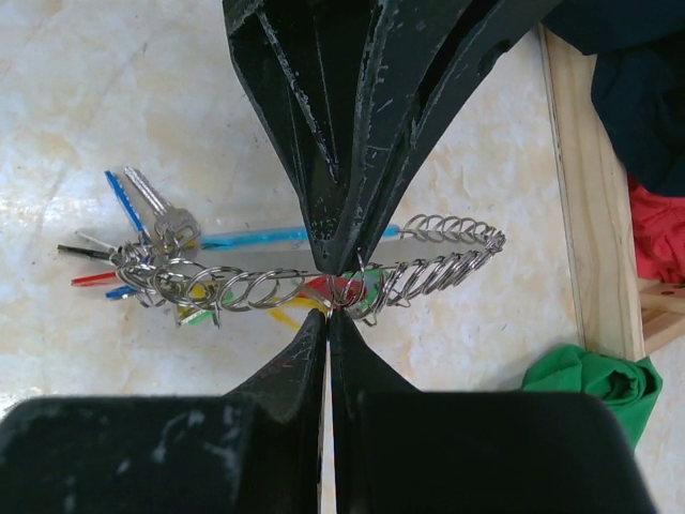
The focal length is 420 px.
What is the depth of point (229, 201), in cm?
25.9
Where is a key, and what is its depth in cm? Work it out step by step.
Position in the image: (177, 227)
Opposite edges: (127, 177), (191, 241)
Size in the image = √((191 − 127)² + (241 − 177)²) = 91 px
Actual size ≈ 4.9 cm
Depth = focal length × actual size ÷ size in the image = 420 × 4.9 ÷ 91 = 22.6 cm
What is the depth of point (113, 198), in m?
0.231
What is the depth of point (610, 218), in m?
0.356
